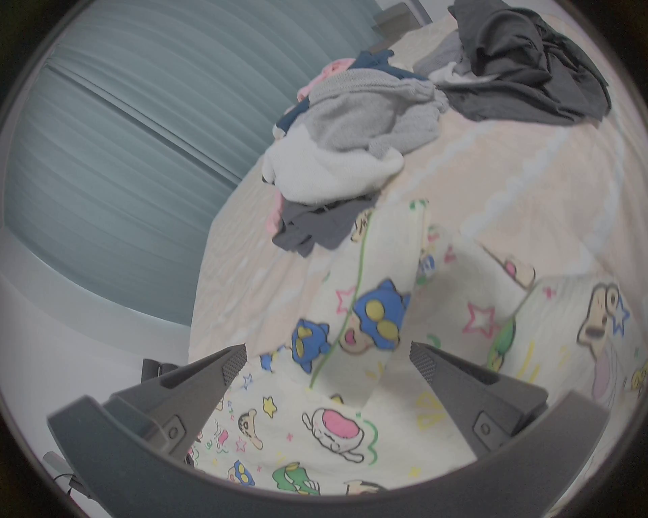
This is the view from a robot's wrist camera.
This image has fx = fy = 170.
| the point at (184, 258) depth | 120 centimeters |
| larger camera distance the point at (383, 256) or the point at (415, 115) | The point at (415, 115) |
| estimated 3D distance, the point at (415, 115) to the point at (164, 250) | 165 centimeters |
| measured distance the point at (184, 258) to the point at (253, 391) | 149 centimeters |
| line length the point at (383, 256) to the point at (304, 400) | 13 centimeters |
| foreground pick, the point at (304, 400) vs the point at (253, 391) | The point at (304, 400) |
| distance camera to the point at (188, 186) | 91 centimeters |
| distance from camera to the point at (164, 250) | 108 centimeters |
